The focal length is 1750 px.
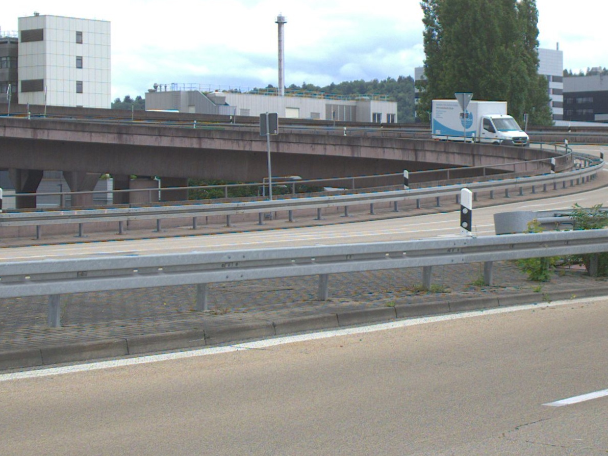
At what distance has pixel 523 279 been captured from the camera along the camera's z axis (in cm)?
2221

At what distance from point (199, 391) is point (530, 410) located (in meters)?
2.41

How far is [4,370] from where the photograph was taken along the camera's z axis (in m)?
13.7

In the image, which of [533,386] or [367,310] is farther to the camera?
[367,310]

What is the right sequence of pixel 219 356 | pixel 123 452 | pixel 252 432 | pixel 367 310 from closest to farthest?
1. pixel 123 452
2. pixel 252 432
3. pixel 219 356
4. pixel 367 310

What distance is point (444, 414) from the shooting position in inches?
456

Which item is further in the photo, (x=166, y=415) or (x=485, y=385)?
(x=485, y=385)

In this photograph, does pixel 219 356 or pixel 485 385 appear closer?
pixel 485 385

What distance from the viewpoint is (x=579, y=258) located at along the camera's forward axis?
81.6 ft

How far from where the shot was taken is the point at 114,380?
43.0 ft

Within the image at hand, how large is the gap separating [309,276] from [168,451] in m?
7.81

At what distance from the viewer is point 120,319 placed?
16403mm

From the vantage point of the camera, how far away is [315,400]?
1216 cm

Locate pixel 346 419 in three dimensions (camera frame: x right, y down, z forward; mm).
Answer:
(273, 1234, 11362)

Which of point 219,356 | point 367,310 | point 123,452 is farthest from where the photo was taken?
point 367,310

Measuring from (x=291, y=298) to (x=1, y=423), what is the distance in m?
8.14

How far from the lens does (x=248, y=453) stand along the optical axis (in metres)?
9.93

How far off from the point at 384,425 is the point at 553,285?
35.2 feet

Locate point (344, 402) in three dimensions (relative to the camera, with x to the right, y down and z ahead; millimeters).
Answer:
(280, 1195, 12076)

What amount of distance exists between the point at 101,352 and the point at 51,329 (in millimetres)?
997

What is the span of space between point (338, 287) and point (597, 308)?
300cm

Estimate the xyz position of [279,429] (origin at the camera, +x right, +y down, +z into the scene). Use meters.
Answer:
(-0.15, 1.24, 10.86)

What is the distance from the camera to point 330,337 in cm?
1636
